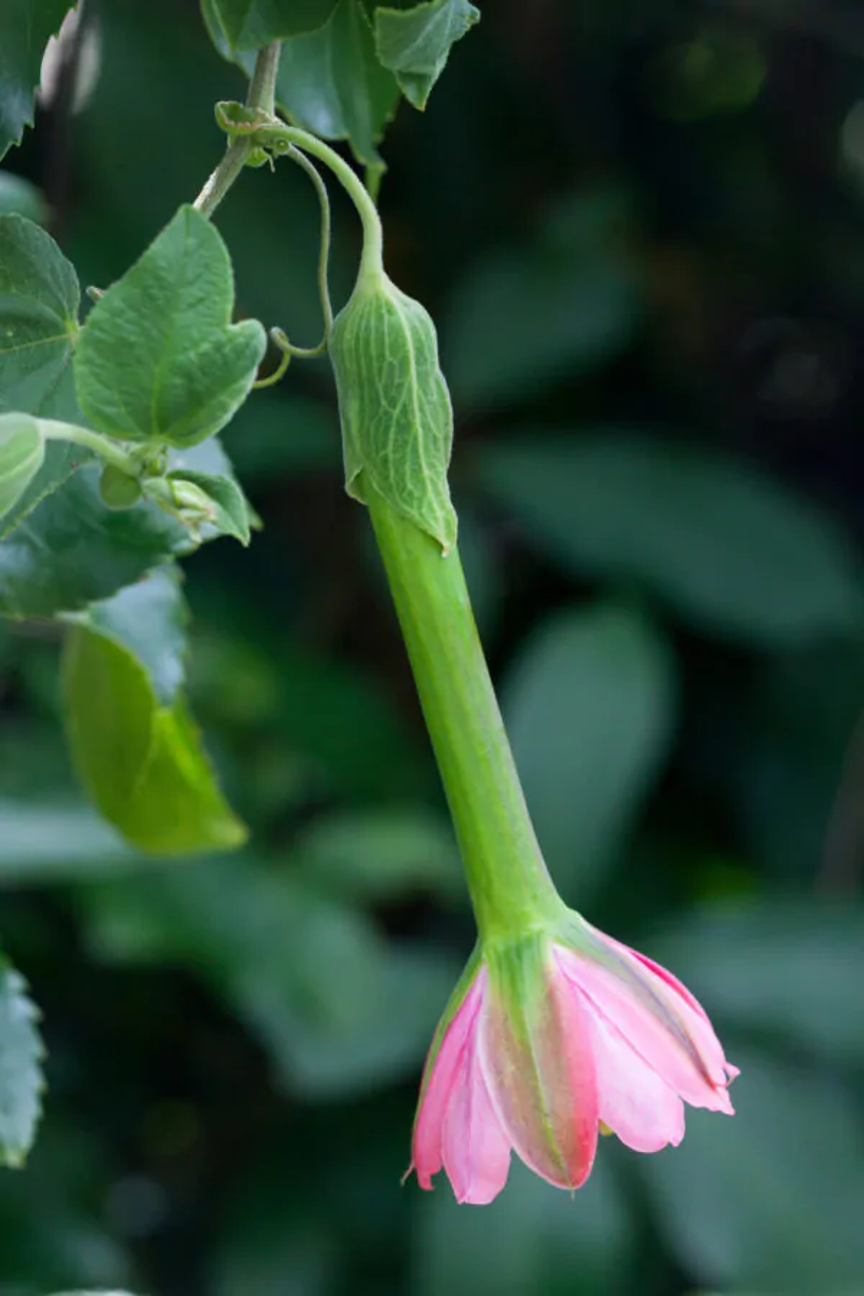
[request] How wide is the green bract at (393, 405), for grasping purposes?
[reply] 1.4 cm
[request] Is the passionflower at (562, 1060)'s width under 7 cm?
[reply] Yes
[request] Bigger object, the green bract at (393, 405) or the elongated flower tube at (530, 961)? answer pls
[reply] The elongated flower tube
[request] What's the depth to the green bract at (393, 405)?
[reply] 28.7 cm
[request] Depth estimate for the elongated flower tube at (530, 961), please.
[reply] 29.4 cm
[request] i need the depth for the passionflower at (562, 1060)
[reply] 28.4 cm
